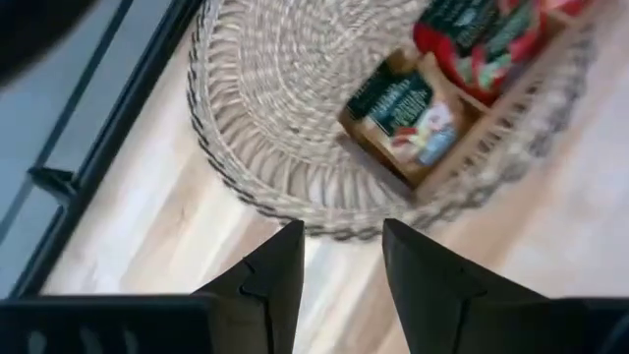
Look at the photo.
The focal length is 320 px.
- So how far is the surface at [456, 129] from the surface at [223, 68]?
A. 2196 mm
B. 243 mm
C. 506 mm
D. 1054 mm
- B. 243 mm
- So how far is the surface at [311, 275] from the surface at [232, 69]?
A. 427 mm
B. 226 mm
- B. 226 mm
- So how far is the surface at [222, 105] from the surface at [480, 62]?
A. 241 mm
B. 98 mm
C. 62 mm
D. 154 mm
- A. 241 mm
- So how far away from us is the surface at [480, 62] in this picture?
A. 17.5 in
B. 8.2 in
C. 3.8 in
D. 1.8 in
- B. 8.2 in
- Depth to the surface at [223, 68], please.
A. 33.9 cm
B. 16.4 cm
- A. 33.9 cm
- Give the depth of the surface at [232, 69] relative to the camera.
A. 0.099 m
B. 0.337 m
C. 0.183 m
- B. 0.337 m
